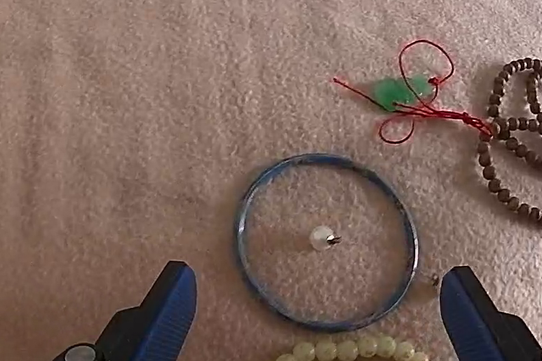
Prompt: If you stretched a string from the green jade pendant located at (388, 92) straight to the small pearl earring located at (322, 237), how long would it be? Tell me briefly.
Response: Around 7.8 cm.

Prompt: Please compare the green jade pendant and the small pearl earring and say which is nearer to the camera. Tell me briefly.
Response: The small pearl earring is nearer the lens.

